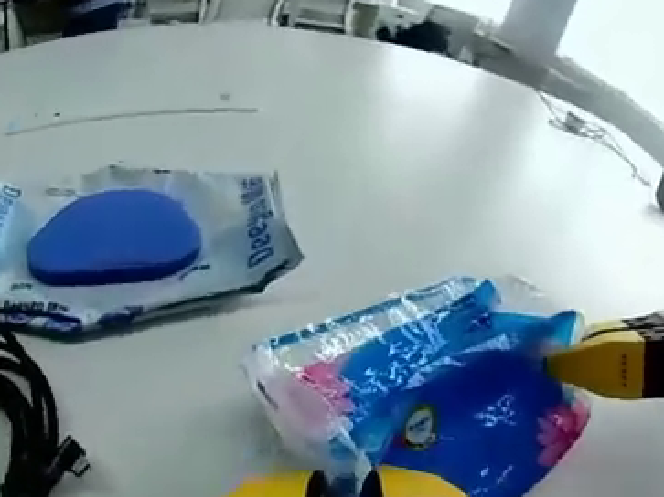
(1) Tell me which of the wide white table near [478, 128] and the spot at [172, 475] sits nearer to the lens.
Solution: the spot at [172, 475]
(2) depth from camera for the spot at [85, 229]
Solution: about 20.0 centimeters
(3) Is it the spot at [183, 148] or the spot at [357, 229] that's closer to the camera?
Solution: the spot at [357, 229]
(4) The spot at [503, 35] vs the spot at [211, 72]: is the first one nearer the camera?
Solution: no
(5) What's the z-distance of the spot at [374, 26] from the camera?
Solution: about 270.2 centimeters
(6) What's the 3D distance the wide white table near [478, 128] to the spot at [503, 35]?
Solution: about 267.0 centimeters
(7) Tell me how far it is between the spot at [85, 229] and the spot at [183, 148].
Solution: about 13.5 centimeters
